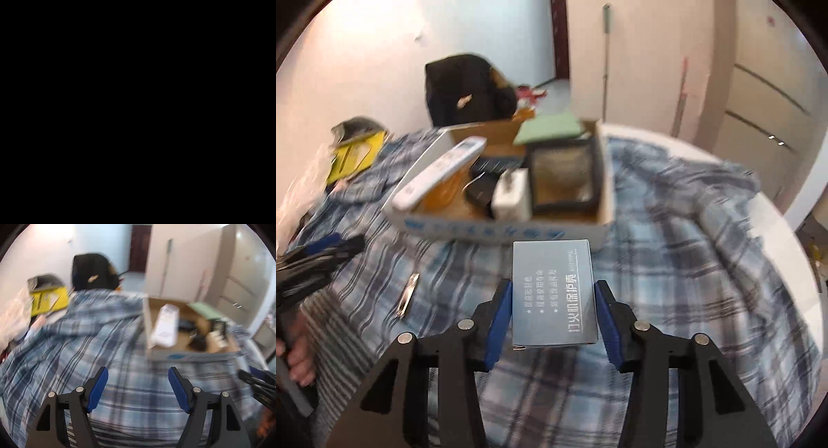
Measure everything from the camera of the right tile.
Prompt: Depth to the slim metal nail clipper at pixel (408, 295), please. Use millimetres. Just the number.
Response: 161

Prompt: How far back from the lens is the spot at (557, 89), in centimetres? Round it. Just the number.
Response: 294

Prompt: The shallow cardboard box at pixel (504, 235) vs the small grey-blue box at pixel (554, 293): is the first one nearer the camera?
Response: Nope.

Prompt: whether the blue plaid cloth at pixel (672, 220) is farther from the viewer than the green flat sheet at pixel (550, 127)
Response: Nope.

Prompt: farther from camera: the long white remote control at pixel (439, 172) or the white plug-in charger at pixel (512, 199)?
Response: long white remote control

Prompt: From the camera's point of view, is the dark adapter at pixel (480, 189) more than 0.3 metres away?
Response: Nope.

